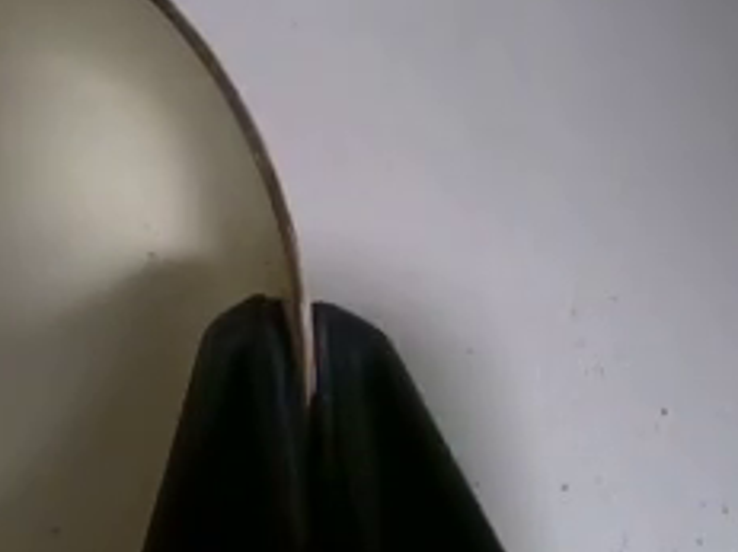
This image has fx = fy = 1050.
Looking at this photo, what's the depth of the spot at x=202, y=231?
Depth: 15.0 cm.
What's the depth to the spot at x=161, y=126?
Maybe 15.2 cm.
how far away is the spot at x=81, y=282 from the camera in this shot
About 15.7 cm from the camera.
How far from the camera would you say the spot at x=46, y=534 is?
The camera is 15.3 cm from the spot at x=46, y=534.
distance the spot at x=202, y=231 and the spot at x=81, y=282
I get 2.3 cm.
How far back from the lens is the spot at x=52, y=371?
I'd say 15.7 cm.
